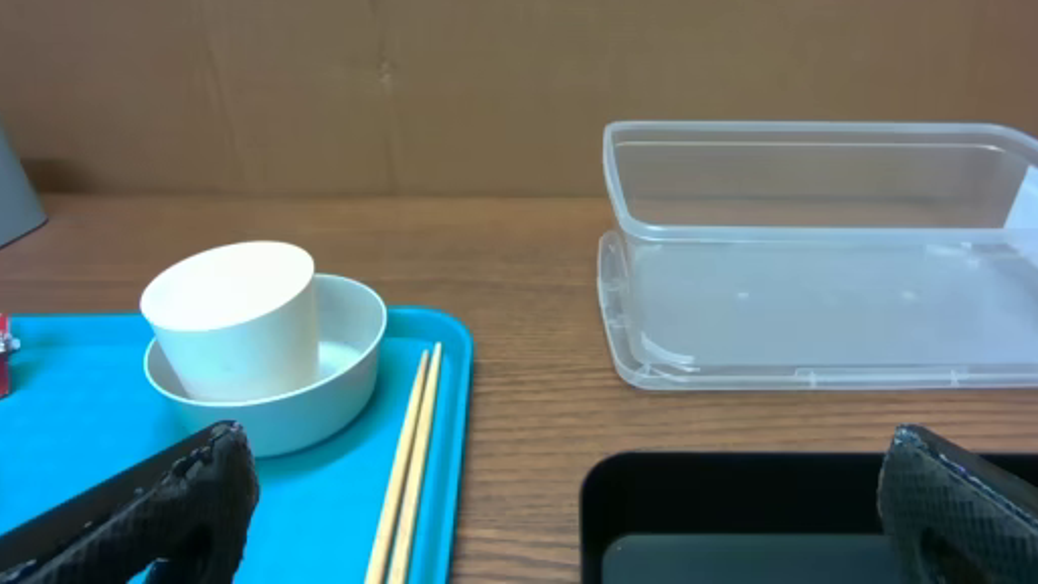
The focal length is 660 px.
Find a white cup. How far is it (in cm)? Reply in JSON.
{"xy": [227, 304], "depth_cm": 31.3}
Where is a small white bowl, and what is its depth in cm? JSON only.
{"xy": [290, 421], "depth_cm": 32.0}
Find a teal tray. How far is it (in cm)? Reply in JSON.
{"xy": [33, 445], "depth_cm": 33.9}
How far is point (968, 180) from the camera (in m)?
0.513
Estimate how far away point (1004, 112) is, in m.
0.608
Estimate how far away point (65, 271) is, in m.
0.509
